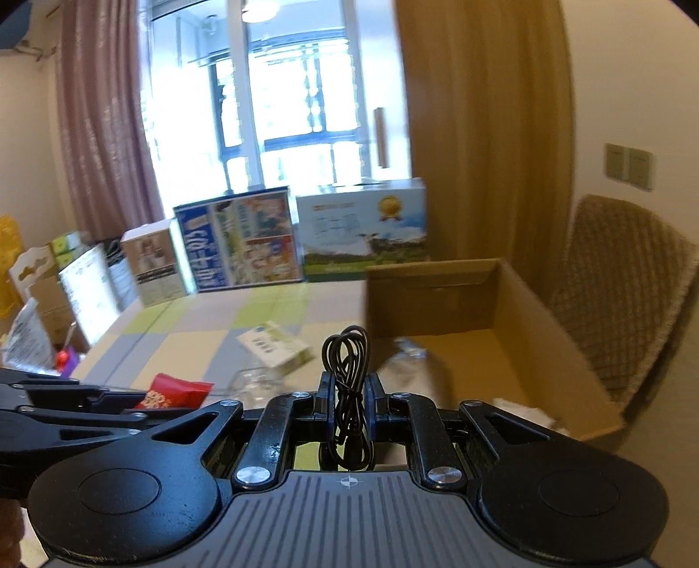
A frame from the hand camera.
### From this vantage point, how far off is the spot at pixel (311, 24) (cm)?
about 185.6 centimeters

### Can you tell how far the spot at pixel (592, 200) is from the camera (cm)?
about 62.3 centimeters

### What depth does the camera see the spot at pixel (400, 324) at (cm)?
about 52.0 centimeters

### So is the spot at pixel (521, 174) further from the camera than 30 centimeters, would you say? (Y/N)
Y

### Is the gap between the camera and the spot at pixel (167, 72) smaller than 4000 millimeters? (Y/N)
Y

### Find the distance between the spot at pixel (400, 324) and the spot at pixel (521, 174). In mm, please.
about 575 millimeters

